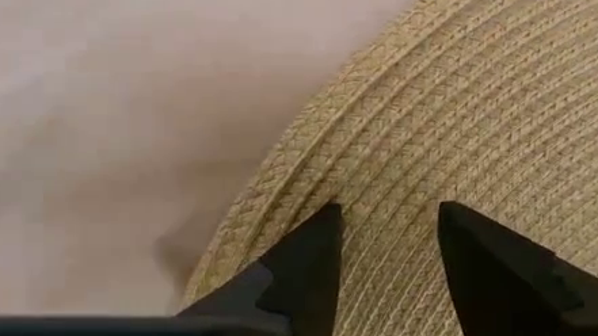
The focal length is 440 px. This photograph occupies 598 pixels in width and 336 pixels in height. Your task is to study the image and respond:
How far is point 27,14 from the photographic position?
9.4 centimetres

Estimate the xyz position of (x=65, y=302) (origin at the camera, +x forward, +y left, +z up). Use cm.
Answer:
(10.3, 5.0, -2.9)

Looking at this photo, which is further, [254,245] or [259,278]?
[254,245]

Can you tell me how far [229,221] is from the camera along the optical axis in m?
0.104

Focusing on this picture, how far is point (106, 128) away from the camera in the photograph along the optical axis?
9.9 cm

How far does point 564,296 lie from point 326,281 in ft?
0.128

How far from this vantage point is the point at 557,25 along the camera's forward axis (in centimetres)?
10.1

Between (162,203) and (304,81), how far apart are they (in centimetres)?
4.2

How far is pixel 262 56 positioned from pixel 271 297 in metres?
0.057

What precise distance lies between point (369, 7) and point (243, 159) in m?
0.046

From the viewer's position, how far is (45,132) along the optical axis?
0.098 m

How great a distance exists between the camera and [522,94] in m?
0.102

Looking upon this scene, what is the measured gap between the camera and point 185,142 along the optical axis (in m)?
0.101

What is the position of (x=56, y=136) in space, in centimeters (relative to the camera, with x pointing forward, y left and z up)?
(9.8, 5.0, 0.7)

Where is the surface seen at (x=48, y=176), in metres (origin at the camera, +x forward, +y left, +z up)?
(0.099, 0.052, -0.002)

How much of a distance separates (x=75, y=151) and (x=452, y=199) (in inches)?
3.37

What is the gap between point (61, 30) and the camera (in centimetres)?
9.5

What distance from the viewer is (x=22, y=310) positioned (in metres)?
0.103

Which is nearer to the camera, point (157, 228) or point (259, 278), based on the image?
point (259, 278)

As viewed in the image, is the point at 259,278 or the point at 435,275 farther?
the point at 435,275

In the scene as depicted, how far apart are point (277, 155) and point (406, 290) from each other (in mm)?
46
